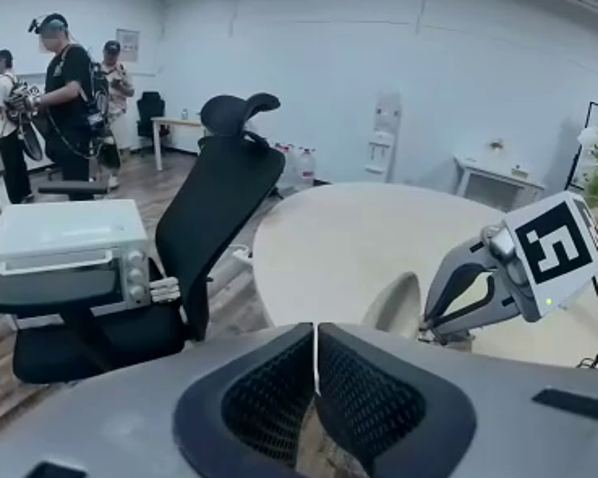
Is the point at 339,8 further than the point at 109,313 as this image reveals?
Yes

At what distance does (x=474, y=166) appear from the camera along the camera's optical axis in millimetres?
1905

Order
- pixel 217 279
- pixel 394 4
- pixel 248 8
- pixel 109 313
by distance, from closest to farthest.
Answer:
pixel 109 313
pixel 217 279
pixel 394 4
pixel 248 8

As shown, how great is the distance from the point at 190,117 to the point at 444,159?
3.10m

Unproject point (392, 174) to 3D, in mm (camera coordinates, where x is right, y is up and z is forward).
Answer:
(1081, 730, 2617)

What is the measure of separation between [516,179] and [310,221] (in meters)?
2.27

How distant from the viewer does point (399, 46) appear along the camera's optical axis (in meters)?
2.00

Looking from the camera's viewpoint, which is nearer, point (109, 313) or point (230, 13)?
point (109, 313)

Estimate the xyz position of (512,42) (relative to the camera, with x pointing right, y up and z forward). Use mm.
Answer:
(2189, 1922, 1482)

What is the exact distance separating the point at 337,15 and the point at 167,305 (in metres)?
3.18

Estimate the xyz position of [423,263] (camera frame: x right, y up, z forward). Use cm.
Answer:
(26.5, -5.7, 48.9)

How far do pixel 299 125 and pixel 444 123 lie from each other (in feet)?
5.61

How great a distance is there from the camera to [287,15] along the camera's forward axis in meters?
2.28

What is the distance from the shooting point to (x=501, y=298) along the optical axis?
19.2 centimetres

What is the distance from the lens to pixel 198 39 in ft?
9.46

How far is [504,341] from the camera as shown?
296mm

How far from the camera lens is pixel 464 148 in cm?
217.5

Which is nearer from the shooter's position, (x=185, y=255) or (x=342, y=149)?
(x=185, y=255)

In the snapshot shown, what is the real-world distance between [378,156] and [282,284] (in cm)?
244.4

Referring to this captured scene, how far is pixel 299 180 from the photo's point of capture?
2.88m

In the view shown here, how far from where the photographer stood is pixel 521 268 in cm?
16.8

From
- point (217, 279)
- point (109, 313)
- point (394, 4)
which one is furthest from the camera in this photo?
point (394, 4)

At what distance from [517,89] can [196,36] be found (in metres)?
4.38
